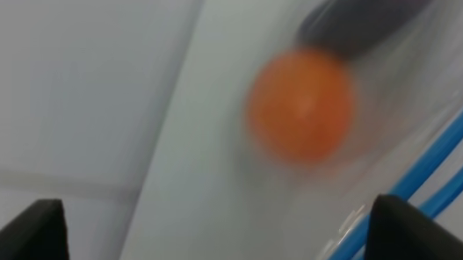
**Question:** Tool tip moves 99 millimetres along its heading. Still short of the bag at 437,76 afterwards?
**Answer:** Yes.

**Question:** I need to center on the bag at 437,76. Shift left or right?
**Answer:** Right.

